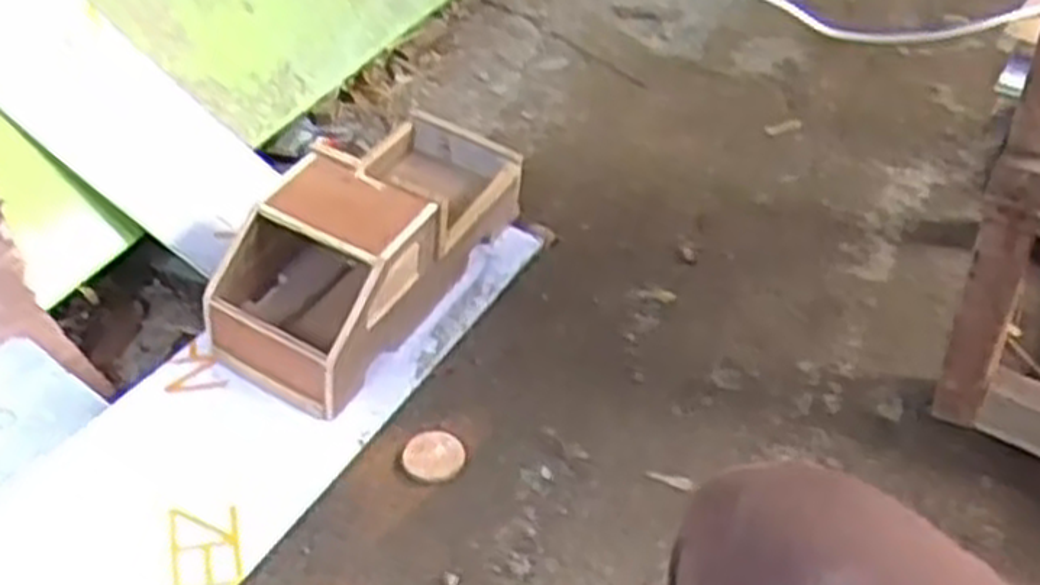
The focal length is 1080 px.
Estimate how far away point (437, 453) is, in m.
1.098
